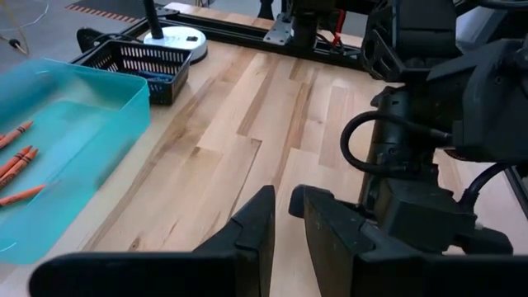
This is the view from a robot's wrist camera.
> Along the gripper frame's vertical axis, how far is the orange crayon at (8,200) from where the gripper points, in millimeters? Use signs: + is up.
-96
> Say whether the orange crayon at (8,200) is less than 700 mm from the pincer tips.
Yes.
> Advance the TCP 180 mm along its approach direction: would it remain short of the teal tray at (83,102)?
Yes.
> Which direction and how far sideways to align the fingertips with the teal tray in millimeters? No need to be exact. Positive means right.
-302
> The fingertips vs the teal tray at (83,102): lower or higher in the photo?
Lower.
